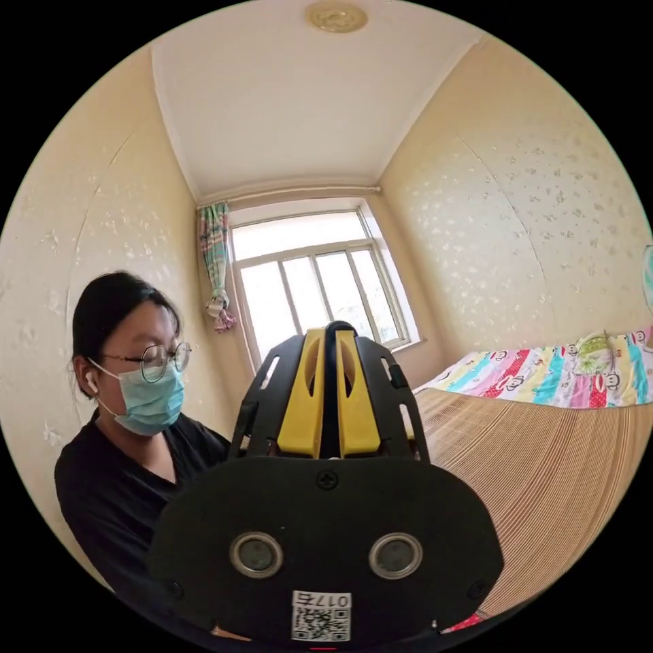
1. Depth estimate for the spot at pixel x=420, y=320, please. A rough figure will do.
About 214 cm.
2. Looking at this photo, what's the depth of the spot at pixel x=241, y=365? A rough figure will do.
About 178 cm.
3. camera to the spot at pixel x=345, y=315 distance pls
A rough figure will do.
About 220 cm.
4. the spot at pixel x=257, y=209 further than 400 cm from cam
No.
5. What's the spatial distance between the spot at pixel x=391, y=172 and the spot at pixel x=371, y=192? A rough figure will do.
About 45 cm.
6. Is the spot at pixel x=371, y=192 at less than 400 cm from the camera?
Yes.
